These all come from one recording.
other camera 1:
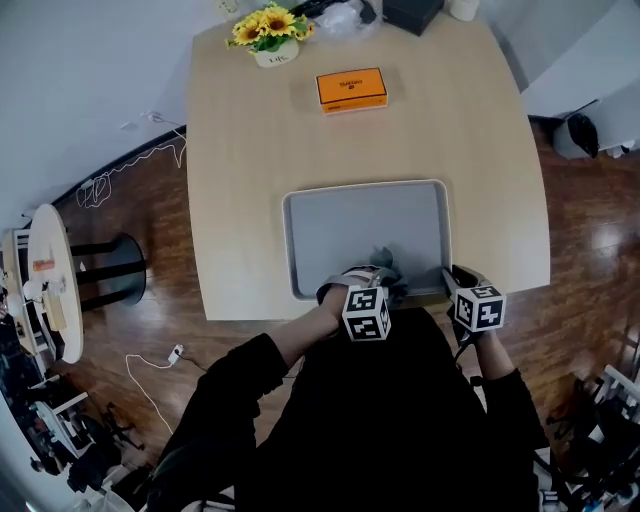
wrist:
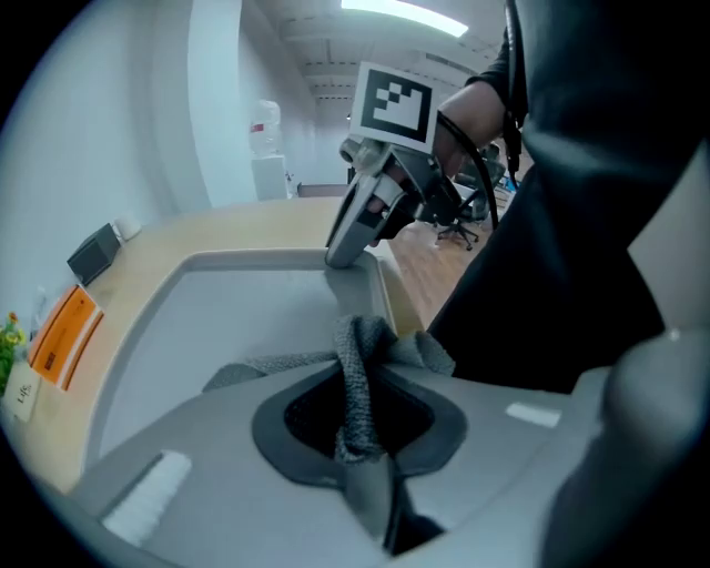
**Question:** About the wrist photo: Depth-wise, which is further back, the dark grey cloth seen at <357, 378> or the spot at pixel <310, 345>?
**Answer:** The spot at pixel <310, 345>

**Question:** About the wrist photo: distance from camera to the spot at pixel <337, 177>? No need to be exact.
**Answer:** Approximately 403 cm

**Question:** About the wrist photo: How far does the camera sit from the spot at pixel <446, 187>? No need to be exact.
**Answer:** Approximately 14 cm

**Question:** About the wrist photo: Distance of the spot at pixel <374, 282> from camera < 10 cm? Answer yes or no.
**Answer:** No

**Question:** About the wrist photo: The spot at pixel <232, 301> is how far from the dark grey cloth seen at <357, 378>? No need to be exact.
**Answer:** Approximately 15 cm

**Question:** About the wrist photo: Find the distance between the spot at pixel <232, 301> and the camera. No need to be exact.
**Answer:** Approximately 15 cm

